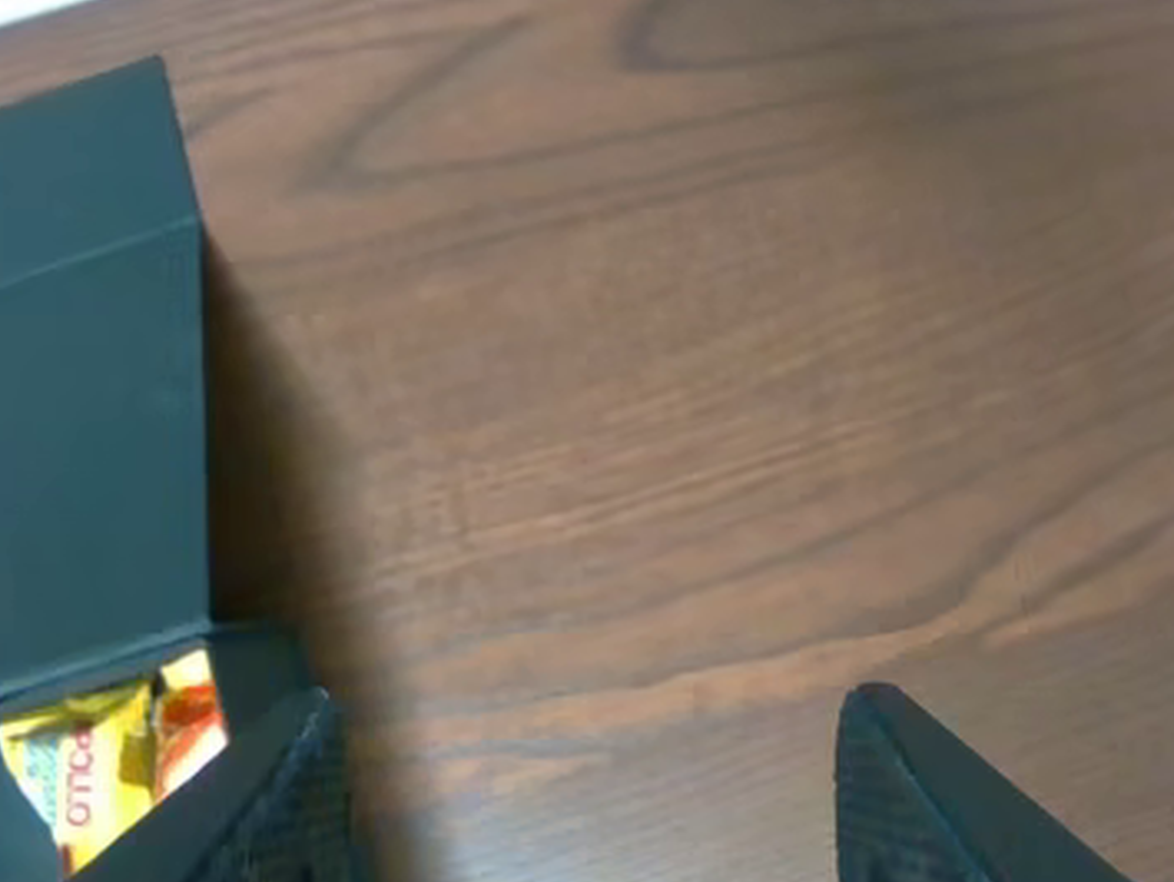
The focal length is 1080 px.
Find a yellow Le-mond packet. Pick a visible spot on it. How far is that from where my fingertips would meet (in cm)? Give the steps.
Where the fingertips would meet: pixel (575, 771), depth ≈ 9.5 cm
Yellow Le-mond packet: pixel (74, 744), depth ≈ 36.1 cm
Forward = object depth − fingertip depth = 36.1 − 9.5 = 26.6 cm
Right of the fingertips ≈ -16.9 cm
Down from the fingertips ≈ 8.9 cm
Total distance = √(forward² + right² + down²) = √(26.6² + (-16.9)² + 8.9²) = 32.7 cm
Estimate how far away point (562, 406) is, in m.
0.409
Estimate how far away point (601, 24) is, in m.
0.441
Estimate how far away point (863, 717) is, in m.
0.088
